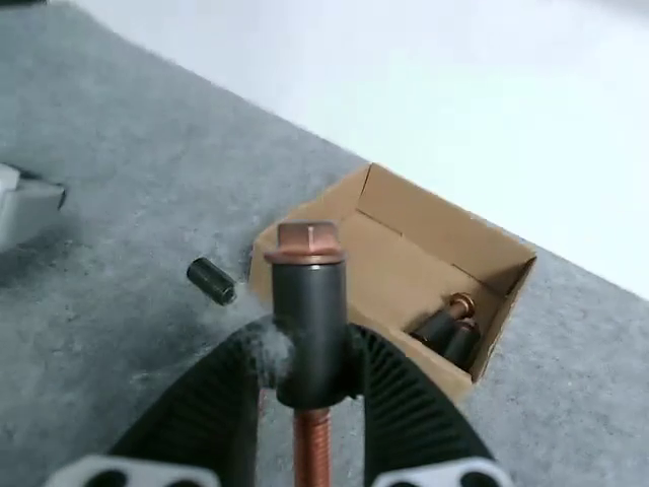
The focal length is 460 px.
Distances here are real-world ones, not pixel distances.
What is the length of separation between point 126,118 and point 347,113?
0.222m

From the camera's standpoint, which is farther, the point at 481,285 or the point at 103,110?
the point at 103,110

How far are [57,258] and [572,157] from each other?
0.409 meters

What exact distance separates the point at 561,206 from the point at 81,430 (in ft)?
1.333

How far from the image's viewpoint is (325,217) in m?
0.379

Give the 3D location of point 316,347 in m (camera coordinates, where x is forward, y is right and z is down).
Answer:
(0.112, -0.005, 0.025)

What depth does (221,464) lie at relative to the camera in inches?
3.12

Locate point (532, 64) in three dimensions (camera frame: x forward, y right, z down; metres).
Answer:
(0.378, 0.162, -0.148)

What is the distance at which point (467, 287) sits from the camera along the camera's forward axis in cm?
38.1

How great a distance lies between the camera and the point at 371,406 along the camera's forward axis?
0.095 metres

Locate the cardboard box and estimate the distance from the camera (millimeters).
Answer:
(503, 256), 361 millimeters

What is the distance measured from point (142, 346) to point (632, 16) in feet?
1.334

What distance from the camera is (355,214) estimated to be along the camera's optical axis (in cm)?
41.7

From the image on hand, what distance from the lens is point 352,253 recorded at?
381 mm

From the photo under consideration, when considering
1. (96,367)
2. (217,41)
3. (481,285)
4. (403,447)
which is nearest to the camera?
(403,447)

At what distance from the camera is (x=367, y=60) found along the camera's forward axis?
43.9cm

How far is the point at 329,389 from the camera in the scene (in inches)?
4.45

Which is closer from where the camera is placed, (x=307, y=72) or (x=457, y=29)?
(x=457, y=29)
